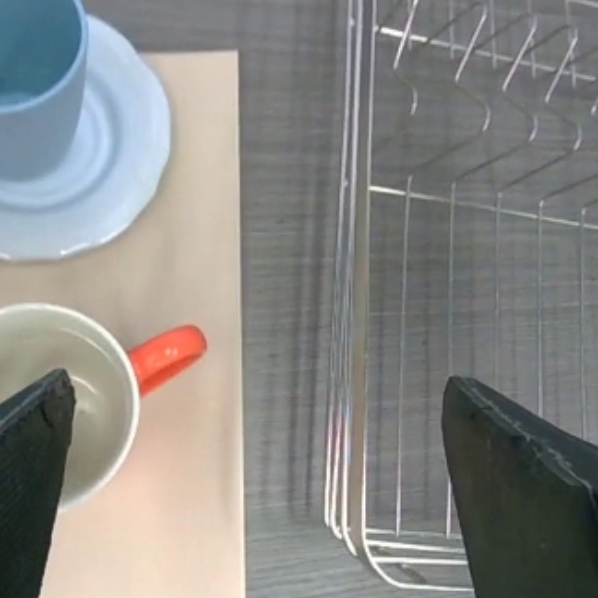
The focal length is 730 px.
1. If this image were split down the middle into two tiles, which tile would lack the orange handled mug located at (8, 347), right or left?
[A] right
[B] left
[A]
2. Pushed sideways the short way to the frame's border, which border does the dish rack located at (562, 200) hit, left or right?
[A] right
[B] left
[A]
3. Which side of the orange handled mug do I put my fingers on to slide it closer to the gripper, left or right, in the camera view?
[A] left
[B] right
[A]
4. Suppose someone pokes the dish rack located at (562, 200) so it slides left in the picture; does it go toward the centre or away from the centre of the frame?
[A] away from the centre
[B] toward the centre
[B]
